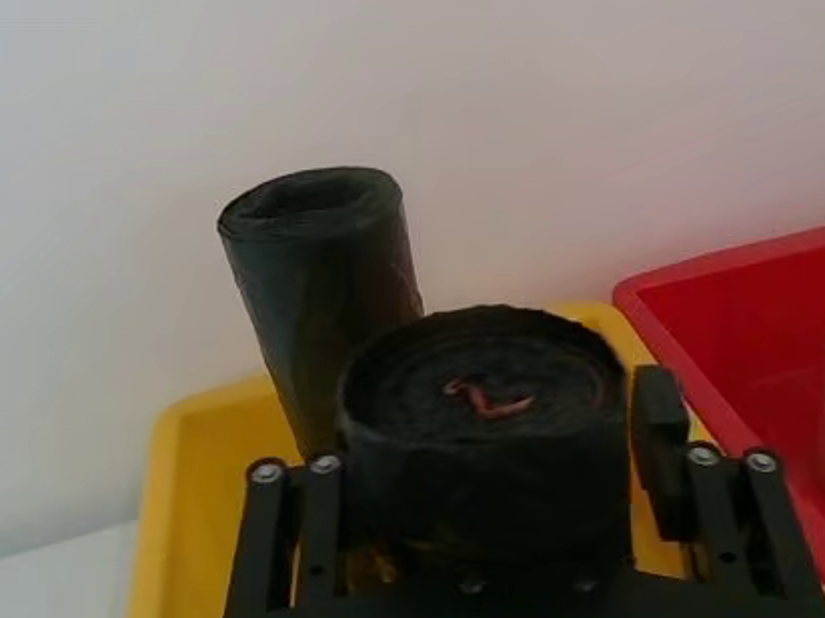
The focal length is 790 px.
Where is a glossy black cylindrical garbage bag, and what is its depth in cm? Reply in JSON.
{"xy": [315, 237], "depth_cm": 19.3}
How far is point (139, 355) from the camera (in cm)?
30.2
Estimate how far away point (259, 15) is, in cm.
25.7
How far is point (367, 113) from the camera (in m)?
0.284
